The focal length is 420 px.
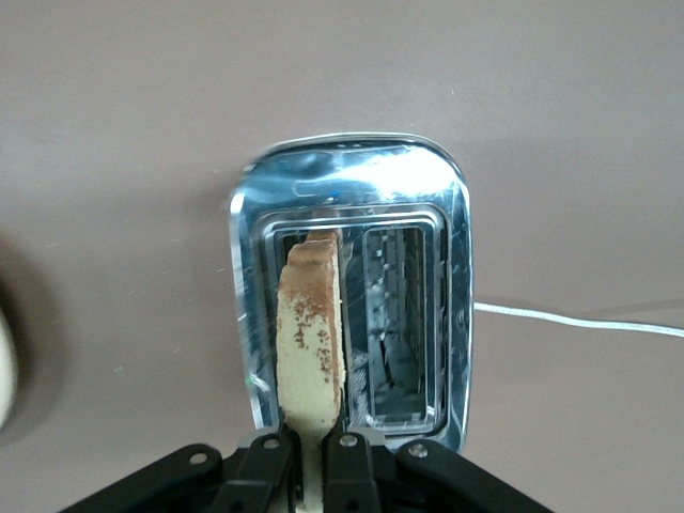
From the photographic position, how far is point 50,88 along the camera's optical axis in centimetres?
39.9

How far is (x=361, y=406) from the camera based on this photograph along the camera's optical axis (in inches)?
11.16

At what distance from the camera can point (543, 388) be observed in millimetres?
479

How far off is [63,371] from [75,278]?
116 mm

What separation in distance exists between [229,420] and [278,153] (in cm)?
36.6

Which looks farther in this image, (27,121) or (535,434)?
(535,434)

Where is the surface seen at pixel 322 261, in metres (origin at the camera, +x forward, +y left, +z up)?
(0.142, 0.008, -0.001)

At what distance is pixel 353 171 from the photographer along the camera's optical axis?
0.24 m

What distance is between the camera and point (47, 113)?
40.5 cm

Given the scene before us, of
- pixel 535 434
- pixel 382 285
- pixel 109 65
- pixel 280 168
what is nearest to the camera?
pixel 280 168

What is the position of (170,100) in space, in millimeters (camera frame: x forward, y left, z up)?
(403, 171, 154)

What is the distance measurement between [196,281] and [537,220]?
368 mm

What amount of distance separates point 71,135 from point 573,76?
499 mm

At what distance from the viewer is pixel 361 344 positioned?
270 millimetres

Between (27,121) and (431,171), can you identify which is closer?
(431,171)

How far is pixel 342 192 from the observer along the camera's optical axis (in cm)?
24.3

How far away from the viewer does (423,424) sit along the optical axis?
292mm

